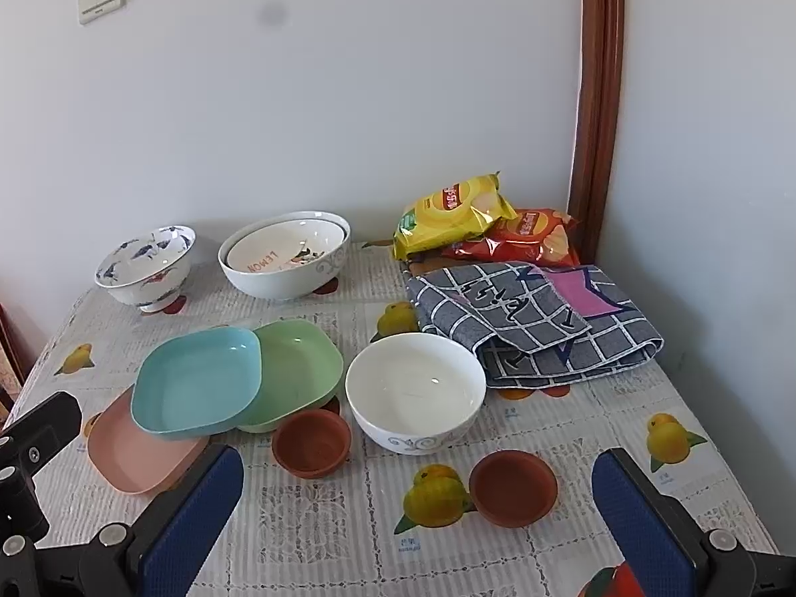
Taking depth into account, the blue plate at <196, 381> and the plain white bowl at <415, 387> are 9 inches apart.
Relative to the camera, the green plate at <300, 360> sits at a depth of 18 inches.
The width of the plain white bowl at <415, 387> is 5 inches.
